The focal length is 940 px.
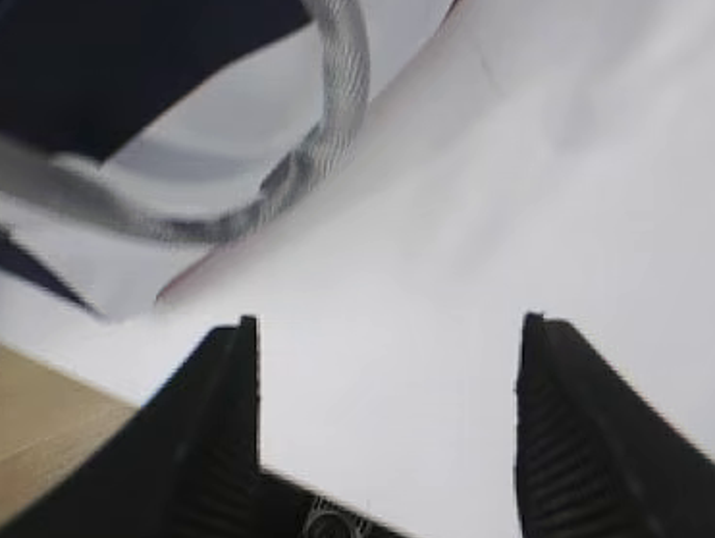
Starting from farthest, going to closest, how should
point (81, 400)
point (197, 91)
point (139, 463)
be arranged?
1. point (81, 400)
2. point (197, 91)
3. point (139, 463)

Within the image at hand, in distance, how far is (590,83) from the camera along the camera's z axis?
40.8 cm

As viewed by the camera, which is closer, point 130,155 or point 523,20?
point 130,155

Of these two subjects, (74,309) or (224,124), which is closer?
(224,124)

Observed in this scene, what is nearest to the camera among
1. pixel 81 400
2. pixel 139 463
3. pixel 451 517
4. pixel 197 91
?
pixel 139 463

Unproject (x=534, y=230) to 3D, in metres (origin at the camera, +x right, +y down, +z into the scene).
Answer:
(0.078, -0.017, 0.411)

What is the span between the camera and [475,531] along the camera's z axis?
412 mm

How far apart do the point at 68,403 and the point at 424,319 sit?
1028mm

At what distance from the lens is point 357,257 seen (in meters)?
0.43

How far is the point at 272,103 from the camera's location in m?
0.32

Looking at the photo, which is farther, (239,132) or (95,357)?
(95,357)

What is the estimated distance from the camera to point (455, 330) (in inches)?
16.46

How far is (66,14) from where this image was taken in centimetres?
25.6

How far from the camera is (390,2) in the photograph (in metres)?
0.35

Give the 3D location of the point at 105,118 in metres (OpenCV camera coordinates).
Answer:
(-0.079, -0.047, 0.296)

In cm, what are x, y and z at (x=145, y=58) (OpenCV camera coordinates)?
(-6.4, -6.4, 28.5)

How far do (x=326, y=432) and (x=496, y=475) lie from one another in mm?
77

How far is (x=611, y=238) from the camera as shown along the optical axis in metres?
0.40

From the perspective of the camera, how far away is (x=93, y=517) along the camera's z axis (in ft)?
0.26

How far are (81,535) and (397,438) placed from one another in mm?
352

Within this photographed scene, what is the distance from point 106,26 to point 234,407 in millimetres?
192

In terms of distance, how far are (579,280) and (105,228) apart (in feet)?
0.66
